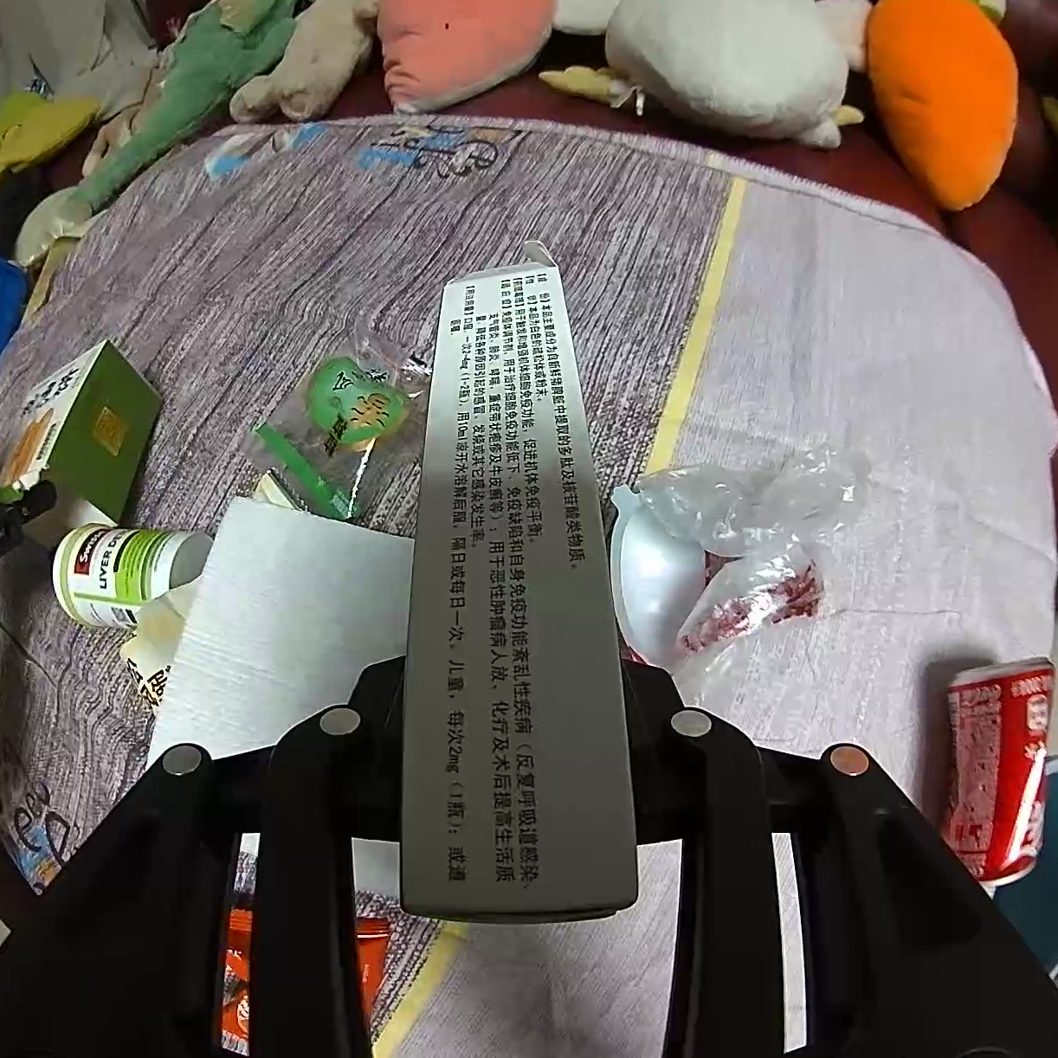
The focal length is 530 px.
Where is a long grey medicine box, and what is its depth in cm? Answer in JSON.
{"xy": [514, 590], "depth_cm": 8.3}
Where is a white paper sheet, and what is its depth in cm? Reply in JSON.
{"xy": [289, 616], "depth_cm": 16.4}
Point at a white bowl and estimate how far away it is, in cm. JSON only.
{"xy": [654, 583], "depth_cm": 19.8}
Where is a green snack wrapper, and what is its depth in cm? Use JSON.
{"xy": [343, 416], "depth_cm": 22.1}
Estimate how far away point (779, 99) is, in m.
0.335
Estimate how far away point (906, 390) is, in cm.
23.5
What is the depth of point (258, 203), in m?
0.375
